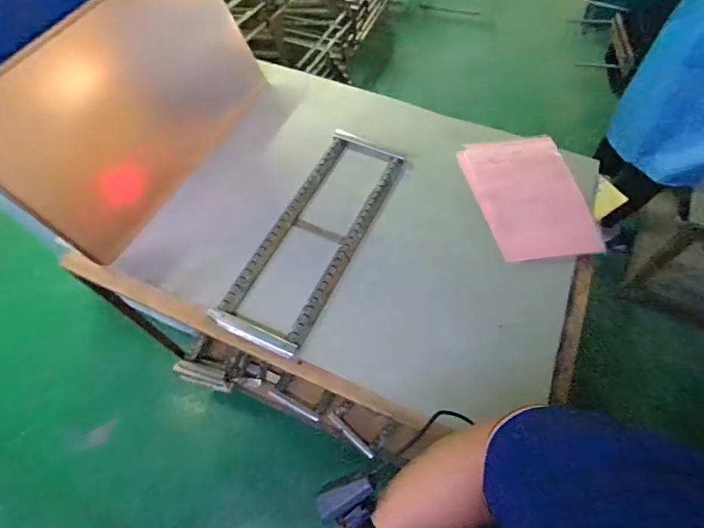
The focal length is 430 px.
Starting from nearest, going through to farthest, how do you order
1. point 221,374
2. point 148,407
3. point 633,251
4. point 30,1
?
point 30,1 → point 221,374 → point 148,407 → point 633,251

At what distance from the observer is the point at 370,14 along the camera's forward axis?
7.809ft

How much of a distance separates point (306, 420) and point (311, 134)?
87.1cm

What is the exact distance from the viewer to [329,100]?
1037 mm

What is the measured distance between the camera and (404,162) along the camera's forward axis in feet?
3.24

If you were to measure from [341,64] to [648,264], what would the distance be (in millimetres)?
1580

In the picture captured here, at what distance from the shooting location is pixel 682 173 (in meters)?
1.38

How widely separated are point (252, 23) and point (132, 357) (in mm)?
1499

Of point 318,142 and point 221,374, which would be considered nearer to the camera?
point 318,142

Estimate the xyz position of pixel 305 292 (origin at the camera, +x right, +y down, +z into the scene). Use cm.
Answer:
(-9.7, 6.0, 89.6)

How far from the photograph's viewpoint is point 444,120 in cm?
100.1

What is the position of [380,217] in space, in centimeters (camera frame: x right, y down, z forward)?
(6.4, -10.3, 94.6)

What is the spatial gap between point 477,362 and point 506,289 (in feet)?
0.54

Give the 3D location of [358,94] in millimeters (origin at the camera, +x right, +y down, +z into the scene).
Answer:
(16, -412, 1033)

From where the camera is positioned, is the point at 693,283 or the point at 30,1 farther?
the point at 693,283

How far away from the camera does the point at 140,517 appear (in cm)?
145.7

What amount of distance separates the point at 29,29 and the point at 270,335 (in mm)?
659

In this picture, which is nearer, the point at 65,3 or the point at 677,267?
the point at 65,3

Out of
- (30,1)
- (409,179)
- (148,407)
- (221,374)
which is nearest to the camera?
(30,1)

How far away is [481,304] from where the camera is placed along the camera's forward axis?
89.4 cm

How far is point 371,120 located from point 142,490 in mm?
1454

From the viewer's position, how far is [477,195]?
3.128ft

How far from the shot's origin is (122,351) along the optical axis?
6.591 ft
